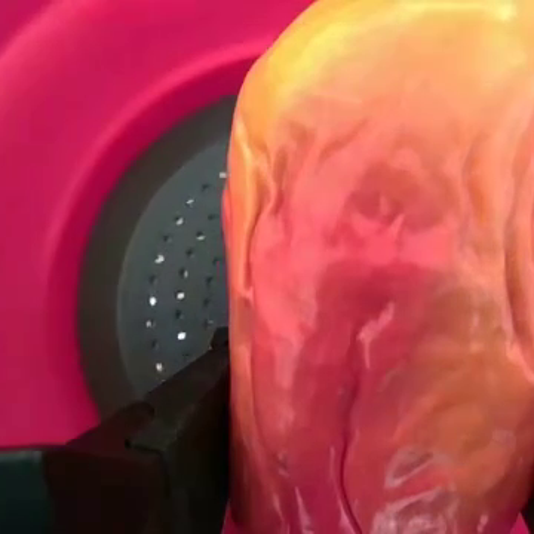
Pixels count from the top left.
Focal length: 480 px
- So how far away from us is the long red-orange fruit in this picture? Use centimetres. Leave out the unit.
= 6
